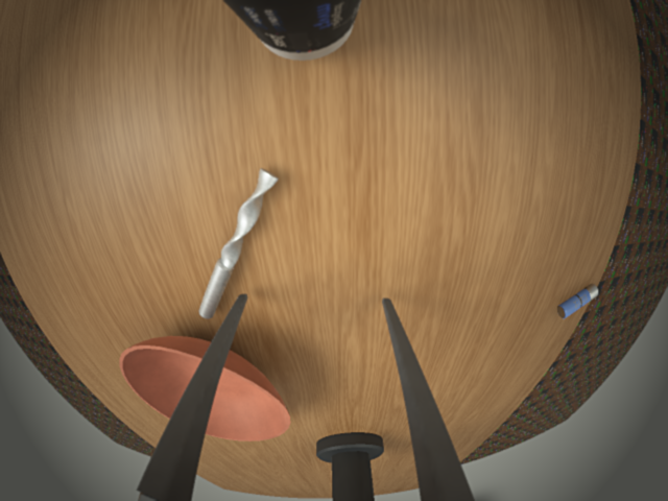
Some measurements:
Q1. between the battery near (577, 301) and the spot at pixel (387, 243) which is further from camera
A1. battery near (577, 301)

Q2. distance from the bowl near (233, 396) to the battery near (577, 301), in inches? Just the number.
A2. 13.3

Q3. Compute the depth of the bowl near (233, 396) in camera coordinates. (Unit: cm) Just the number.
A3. 21.0

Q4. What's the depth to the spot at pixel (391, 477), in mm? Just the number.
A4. 431

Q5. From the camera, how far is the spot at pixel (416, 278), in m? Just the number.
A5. 0.155

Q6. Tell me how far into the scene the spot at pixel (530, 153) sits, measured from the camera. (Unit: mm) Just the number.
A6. 117

